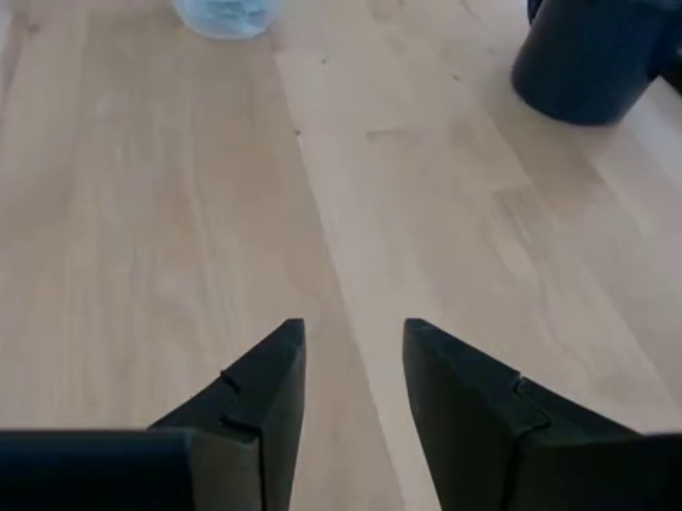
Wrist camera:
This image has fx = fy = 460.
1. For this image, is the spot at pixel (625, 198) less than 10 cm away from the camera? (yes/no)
no
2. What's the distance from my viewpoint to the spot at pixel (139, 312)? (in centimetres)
around 21.5 cm
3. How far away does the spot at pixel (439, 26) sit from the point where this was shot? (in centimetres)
around 39.1 cm
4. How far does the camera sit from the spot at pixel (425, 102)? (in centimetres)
around 33.1 cm
